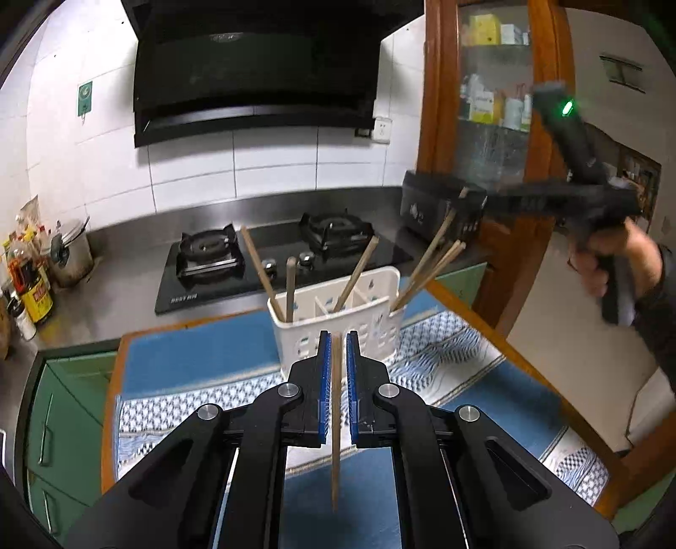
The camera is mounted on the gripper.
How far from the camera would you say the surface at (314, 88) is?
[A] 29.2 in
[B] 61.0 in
[A]

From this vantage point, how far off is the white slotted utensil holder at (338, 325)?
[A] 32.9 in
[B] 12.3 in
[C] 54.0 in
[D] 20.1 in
[B]

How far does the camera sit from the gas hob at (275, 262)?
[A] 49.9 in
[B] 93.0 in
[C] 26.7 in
[C]

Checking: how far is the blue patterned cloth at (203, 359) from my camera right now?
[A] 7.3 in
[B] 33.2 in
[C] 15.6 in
[C]

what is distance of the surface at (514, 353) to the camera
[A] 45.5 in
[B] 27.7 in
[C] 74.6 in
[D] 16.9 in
[D]

